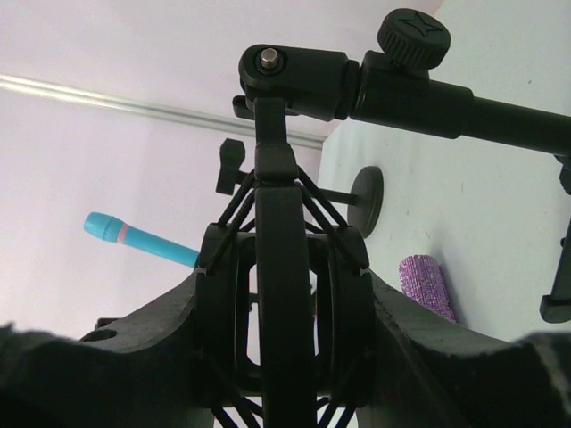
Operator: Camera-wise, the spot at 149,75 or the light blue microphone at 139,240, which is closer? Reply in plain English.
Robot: Looking at the spot at 149,75 and the light blue microphone at 139,240, the camera sits closer to the light blue microphone at 139,240.
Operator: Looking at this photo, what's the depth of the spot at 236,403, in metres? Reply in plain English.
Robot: The spot at 236,403 is at a depth of 0.087 metres.
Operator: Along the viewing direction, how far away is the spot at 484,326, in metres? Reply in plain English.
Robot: Along the camera's viewing axis, the spot at 484,326 is 0.287 metres out.
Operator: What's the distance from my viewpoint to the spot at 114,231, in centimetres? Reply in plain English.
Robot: From the lens, the spot at 114,231 is about 66.0 centimetres away.
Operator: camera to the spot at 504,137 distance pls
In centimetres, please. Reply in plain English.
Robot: In camera coordinates, the spot at 504,137 has a depth of 16.3 centimetres.
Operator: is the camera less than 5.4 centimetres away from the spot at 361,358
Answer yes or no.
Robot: no
